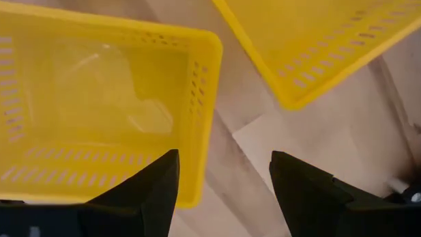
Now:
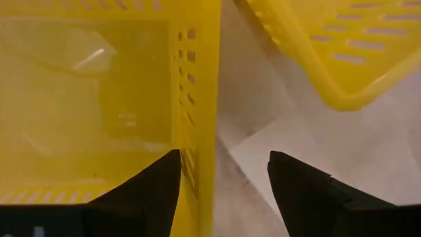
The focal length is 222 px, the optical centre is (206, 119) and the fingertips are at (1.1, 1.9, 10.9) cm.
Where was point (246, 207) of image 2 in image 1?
[243, 174]
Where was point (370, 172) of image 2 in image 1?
[325, 153]
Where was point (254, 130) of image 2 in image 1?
[248, 121]
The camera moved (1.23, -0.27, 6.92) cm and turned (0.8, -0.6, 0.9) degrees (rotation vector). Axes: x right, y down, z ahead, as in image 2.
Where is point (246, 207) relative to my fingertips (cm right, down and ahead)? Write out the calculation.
Same point in image 1: (243, 174)
Lens distortion: small
With the camera's turn undone = (243, 174) rotated by (-0.8, 0.6, -0.9) degrees = (246, 177)
Disparity in y = 177 − 207 = -30 px
Pixels from centre = 177 − 119 = 58 px
Depth = (focal length × move down − pixels from centre × move ahead) ÷ disparity = (222 × (-0.27) − 58 × 6.92) ÷ (-30) = (-59.94 − 401.36) ÷ (-30) = -461.3 ÷ (-30) = 15.4 cm
Right of the camera = (x − centre x) × depth ÷ focal length = (246 − 206) × 15.4 ÷ 222 = 2.8 cm
Down from the camera = (y − centre y) × depth ÷ focal length = (207 − 119) × 15.4 ÷ 222 = 6.1 cm
From the fingertips = (right, down, depth) − fingertips = (2.8, 6.1, 15.4) − (1.1, 1.9, 10.9) = (1.7, 4.2, 4.5) cm
Would the fingertips close on that exact spot? no
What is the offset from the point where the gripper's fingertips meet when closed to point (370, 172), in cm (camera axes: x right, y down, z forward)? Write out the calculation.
Same point in image 1: (325, 153)
Lens distortion: small
With the camera's turn undone = (325, 153) rotated by (-0.8, 0.6, -0.9) degrees = (329, 154)
Disparity in x = 329 − 370 = -41 px
Pixels from centre = 329 − 206 = 123 px
Depth = (focal length × move right − pixels from centre × move ahead) ÷ disparity = (222 × 1.23 − 123 × 6.92) ÷ (-41) = (273.06 − 851.16) ÷ (-41) = -578.1 ÷ (-41) = 14.1 cm
Right of the camera ≈ 10.6 cm
Down from the camera ≈ 3.4 cm
From the fingertips = (right, down, depth) − fingertips = (10.6, 3.4, 14.1) − (1.1, 1.9, 10.9) = (9.5, 1.5, 3.2) cm
Would the fingertips close on that exact spot? no
